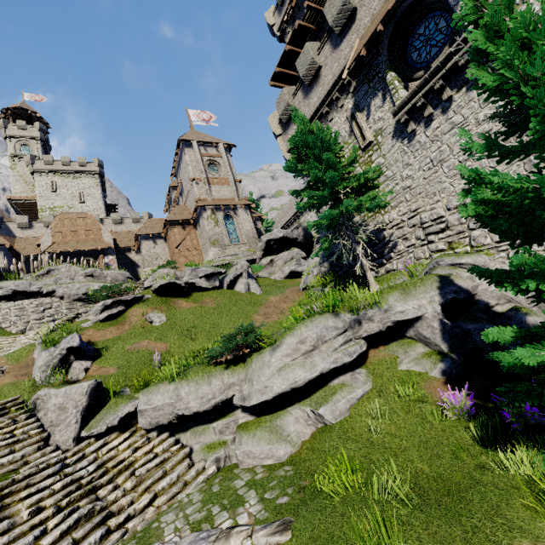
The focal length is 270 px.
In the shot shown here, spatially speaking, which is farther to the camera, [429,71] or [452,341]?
[429,71]

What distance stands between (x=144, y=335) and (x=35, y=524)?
8.74 metres

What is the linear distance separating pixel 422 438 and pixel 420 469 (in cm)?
75

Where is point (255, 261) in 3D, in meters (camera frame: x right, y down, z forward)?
(-1.80, -1.18, 28.06)

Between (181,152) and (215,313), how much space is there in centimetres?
2534

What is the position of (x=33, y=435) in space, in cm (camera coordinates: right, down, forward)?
(-735, 502, 839)

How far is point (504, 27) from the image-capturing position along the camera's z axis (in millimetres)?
3643

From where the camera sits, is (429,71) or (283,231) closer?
(429,71)

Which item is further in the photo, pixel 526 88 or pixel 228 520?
pixel 228 520

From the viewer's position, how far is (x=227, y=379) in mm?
8016

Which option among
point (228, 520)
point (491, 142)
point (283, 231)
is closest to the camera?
point (491, 142)

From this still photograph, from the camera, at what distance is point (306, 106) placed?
59.0 feet

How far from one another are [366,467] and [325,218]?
834 centimetres

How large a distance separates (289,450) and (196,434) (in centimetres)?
320

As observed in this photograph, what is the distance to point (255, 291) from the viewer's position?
20234 mm

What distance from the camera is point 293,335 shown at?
779 centimetres

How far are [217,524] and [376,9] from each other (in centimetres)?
1980

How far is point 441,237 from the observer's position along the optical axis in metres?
11.7

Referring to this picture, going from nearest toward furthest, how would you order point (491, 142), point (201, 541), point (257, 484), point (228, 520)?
point (491, 142)
point (201, 541)
point (228, 520)
point (257, 484)

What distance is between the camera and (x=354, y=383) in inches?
278

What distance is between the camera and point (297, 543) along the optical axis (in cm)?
390

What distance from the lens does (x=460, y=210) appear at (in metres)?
4.24

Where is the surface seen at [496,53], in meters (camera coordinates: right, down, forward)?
(3.06, -2.99, 3.71)
